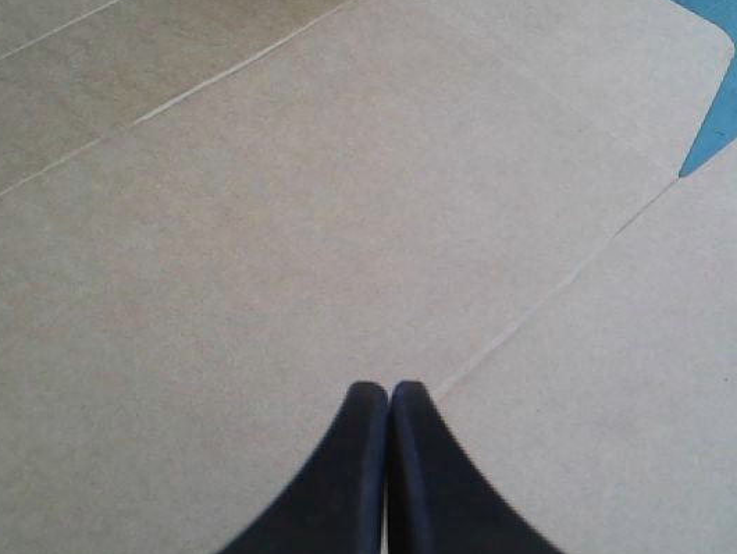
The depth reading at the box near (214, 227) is 28.1 centimetres.
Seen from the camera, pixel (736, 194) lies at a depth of 28.2 centimetres.
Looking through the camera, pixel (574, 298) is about 25.8 centimetres away.
